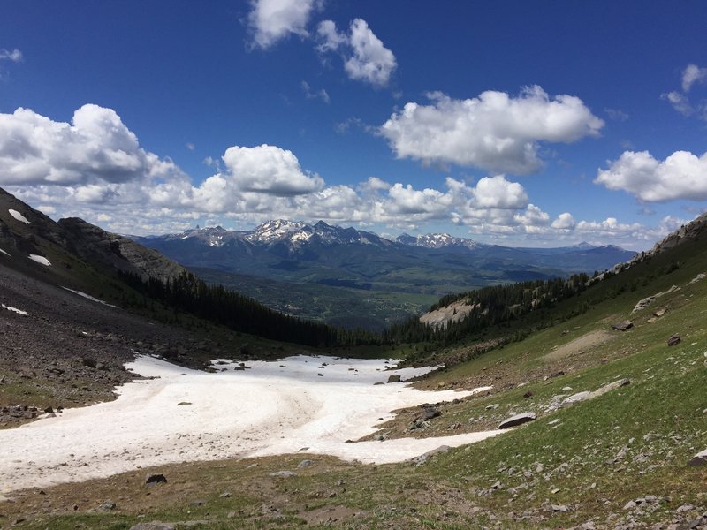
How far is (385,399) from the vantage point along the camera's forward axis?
183 ft

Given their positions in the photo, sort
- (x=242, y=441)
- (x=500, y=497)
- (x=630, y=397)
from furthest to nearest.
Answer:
(x=242, y=441) → (x=630, y=397) → (x=500, y=497)

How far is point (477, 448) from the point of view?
2295 cm

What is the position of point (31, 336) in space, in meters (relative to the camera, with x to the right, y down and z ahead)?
(-46.80, 10.46, 59.44)

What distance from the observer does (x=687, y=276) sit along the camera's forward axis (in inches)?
2608

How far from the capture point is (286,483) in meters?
22.7

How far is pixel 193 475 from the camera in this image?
2609 cm

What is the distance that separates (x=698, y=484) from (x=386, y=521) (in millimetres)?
9520

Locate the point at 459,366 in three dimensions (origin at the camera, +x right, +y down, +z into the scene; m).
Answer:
(18.95, 18.01, 72.81)

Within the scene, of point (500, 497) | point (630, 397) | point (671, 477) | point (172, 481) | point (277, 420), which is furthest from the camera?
point (277, 420)

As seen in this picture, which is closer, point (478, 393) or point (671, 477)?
point (671, 477)

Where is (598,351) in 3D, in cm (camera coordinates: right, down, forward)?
(2591, 910, 4322)

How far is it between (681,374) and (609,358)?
764 inches

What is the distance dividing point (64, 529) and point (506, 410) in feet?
88.7

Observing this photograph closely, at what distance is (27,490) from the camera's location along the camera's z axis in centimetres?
2227

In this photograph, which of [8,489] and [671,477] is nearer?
[671,477]

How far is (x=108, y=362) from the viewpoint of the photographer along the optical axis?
208 feet

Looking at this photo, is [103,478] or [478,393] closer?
[103,478]

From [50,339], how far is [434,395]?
190 ft

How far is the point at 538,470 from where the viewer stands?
17.2m

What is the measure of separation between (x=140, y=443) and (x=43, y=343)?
123 ft

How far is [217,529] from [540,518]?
11.6 meters

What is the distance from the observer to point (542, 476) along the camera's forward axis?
54.7 ft
